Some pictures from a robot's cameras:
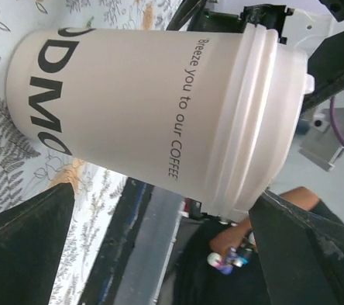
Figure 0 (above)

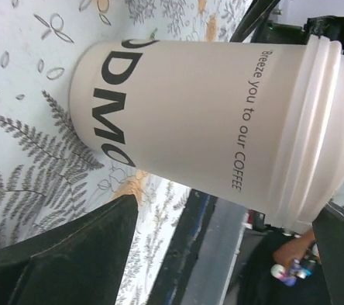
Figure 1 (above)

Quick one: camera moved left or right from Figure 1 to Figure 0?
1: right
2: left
1

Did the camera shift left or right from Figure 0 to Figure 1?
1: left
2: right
1

